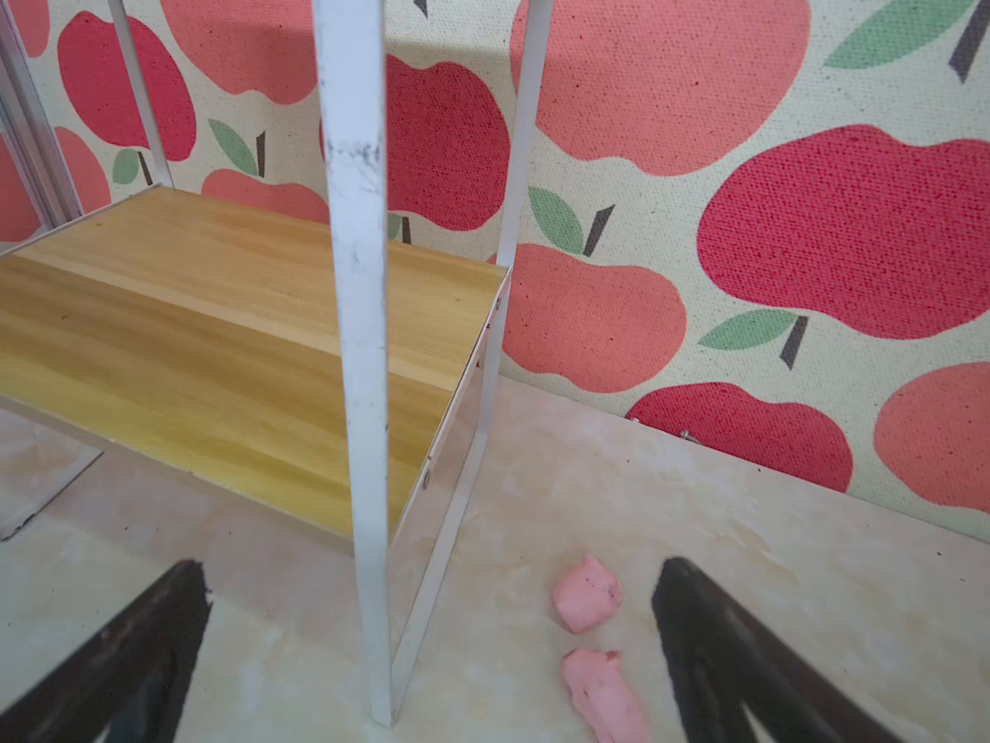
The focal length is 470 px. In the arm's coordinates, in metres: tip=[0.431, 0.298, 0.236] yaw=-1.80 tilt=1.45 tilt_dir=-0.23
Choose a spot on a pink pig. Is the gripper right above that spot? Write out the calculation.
Pink pig: at (607, 704)
Spot straight below the gripper: below the picture
Error right in the picture ≈ 0.104 m
Error up in the picture ≈ 0.047 m
Picture right, in the arm's axes = (cos(yaw), sin(yaw)) = (cos(-1.80), sin(-1.80)) = (-0.227, -0.974)
Picture up, in the arm's axes = (-sin(yaw), cos(yaw)) = (0.974, -0.227)
Move = error right · picture right + error up · picture up = 0.104 · (-0.227, -0.974) + 0.047 · (0.974, -0.227) = (0.022, -0.112) m
New position = tip + move = (0.431, 0.298) + (0.022, -0.112) = (0.453, 0.186) m
Length of the move = √(0.022² + (-0.112)²) = 0.114 m
Lined up (within 0.02 m)? 0.114 ≥ 0.02, so no
